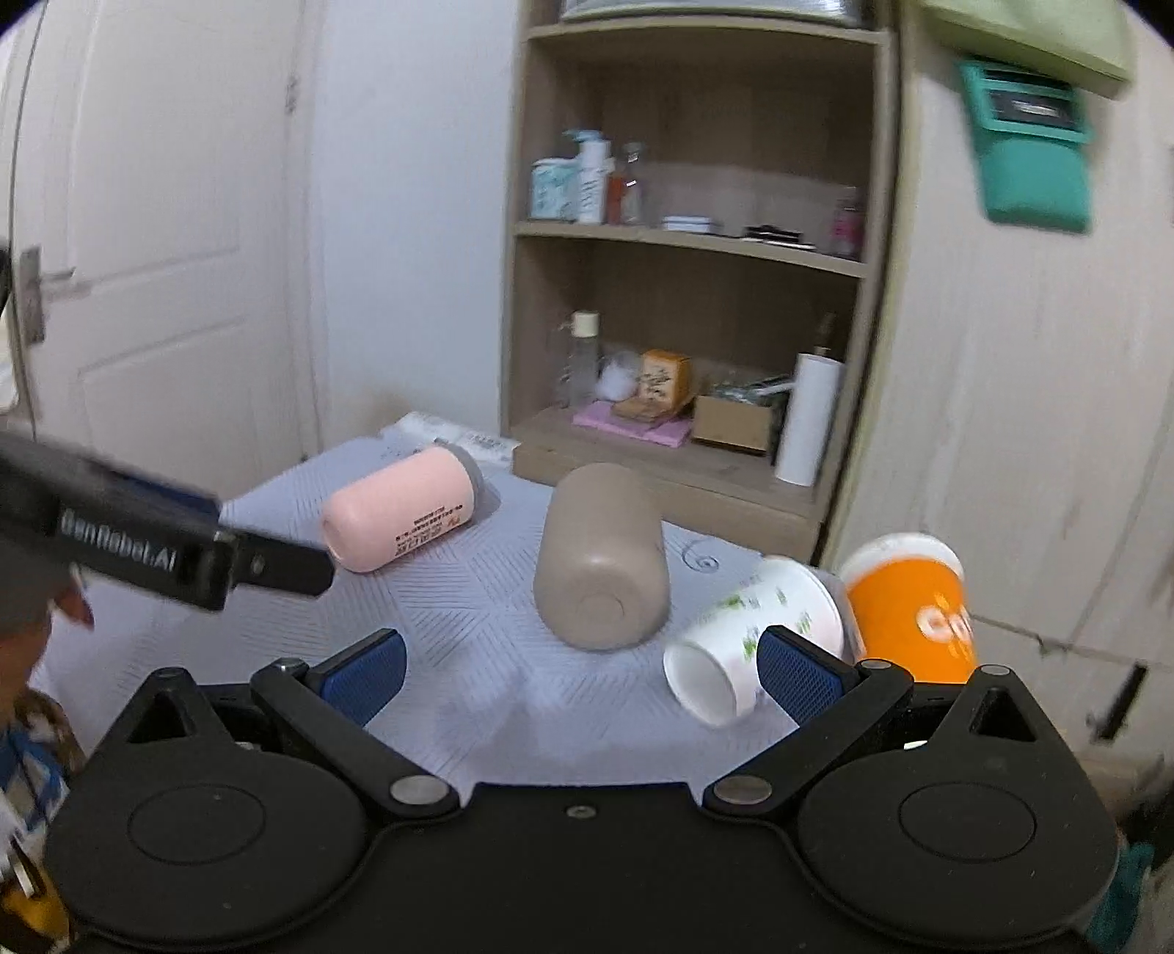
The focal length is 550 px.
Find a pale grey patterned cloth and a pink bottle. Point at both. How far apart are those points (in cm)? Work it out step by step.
Pale grey patterned cloth: pixel (495, 700), depth ≈ 26.7 cm
Pink bottle: pixel (425, 494), depth ≈ 35.5 cm
Difference in the image plane ≈ 12.3 cm
Depth difference = 35.5 − 26.7 = 8.8 cm
Distance = √(difference in the image plane² + depth difference²) = √(12.3² + 8.8²) = 15.1 cm
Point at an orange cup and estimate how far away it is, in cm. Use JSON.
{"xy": [902, 581], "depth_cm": 26.5}
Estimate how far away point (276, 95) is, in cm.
90.9
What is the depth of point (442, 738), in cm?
24.2
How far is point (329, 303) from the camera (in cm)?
130.5
